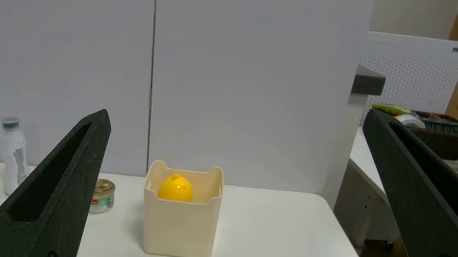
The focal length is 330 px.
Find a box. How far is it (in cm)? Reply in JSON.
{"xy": [180, 223], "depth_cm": 49.7}
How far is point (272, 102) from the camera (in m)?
0.68
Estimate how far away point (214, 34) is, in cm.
62.3
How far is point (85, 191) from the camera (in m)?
0.10
